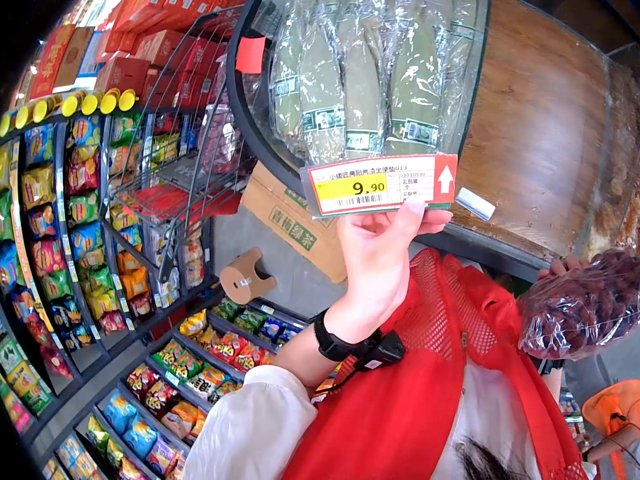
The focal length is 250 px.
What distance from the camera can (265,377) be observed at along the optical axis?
0.819 feet

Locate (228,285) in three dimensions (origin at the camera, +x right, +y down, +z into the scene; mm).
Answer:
(-600, 283, 1511)

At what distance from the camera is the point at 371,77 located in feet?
1.458

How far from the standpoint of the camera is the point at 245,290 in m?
1.459

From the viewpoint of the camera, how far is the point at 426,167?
142 millimetres

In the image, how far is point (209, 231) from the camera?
169.5 cm

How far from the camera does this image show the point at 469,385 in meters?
0.203

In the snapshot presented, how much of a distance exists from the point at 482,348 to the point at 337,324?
20.3 centimetres

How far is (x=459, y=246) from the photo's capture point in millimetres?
397

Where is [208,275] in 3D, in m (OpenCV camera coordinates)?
(-0.884, 0.264, 1.779)

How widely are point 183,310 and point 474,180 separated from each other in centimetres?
200.1

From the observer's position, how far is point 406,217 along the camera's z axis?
154mm

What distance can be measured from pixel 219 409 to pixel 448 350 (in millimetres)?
274

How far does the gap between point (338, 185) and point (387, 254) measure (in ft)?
0.186

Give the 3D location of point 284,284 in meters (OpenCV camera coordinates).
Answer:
(-0.250, 0.302, 1.679)

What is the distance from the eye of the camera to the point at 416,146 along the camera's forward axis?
1.571 ft

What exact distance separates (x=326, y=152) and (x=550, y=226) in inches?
23.32
